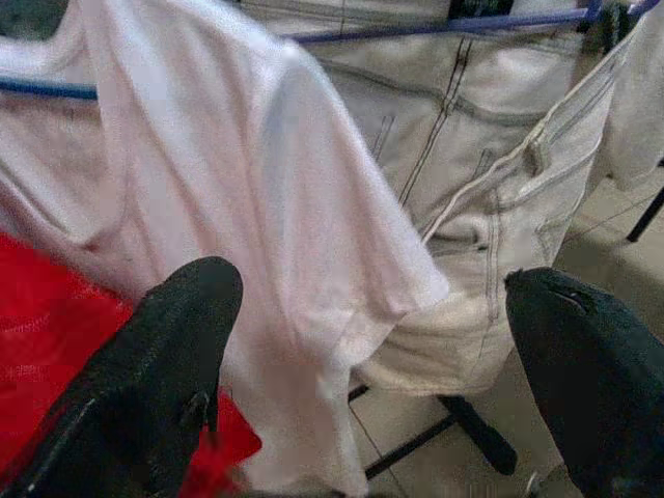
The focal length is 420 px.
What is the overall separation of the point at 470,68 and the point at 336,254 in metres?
0.178

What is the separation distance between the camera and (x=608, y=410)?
65 millimetres

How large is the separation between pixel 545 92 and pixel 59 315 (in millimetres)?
327

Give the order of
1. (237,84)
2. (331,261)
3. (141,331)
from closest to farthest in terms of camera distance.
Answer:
(141,331), (237,84), (331,261)

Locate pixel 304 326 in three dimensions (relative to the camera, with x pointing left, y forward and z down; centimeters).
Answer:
(2.1, 28.1, 5.2)

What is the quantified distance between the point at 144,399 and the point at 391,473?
0.882m

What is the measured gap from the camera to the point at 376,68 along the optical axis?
12.81 inches

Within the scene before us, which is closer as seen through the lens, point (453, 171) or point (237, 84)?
point (237, 84)

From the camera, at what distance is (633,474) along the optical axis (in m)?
0.061

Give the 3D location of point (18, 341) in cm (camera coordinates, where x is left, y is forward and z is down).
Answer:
(13.5, 17.8, 4.0)

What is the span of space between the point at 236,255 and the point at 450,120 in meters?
0.201

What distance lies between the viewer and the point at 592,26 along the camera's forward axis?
0.897 feet

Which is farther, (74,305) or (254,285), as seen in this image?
(254,285)

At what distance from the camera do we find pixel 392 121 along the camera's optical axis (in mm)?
356

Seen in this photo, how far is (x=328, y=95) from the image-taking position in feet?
0.602

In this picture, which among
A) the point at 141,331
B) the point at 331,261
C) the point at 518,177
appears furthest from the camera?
the point at 518,177

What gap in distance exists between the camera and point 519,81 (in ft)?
0.984

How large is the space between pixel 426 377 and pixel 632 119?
35.7cm

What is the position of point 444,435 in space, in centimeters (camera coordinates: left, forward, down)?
(-22.1, 86.1, 38.2)

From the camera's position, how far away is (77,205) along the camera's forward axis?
287 mm

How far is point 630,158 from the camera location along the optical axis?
47.1cm

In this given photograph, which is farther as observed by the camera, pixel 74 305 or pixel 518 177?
pixel 518 177

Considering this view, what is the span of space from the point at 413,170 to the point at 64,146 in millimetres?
261
